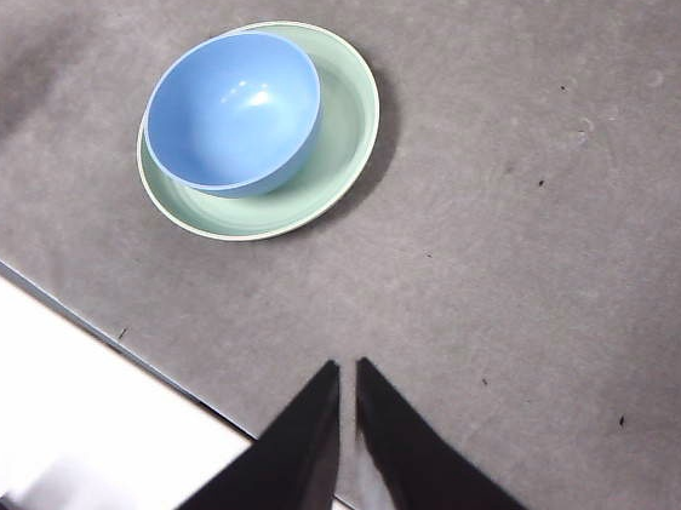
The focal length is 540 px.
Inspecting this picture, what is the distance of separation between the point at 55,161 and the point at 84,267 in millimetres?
114

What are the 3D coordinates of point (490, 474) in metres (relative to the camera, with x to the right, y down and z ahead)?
(0.091, 0.133, 0.334)

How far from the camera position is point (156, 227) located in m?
0.45

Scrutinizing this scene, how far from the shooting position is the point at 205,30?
0.51 metres

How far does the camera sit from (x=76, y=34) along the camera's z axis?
0.54m

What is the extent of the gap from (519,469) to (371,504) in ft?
0.87

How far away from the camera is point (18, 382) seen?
421 mm

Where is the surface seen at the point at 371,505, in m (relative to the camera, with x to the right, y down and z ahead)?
(0.006, 0.046, 0.101)

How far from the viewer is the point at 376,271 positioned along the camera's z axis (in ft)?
1.29

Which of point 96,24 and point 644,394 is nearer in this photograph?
point 644,394

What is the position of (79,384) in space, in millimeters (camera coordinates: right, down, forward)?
(-193, 96, 411)

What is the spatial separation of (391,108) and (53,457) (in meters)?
0.36

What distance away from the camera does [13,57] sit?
0.55m

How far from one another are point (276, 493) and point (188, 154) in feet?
1.28

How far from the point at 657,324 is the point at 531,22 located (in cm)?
25.5

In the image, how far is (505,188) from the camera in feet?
1.30

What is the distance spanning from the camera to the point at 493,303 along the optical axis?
369mm

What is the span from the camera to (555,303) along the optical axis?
361 millimetres

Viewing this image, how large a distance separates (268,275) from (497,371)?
176 millimetres

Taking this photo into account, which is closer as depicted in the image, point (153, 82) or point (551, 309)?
point (551, 309)

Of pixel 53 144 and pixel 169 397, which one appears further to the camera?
pixel 53 144

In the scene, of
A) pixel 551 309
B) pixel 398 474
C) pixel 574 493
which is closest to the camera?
pixel 398 474

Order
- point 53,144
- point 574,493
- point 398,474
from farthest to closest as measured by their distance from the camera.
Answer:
point 53,144 → point 574,493 → point 398,474
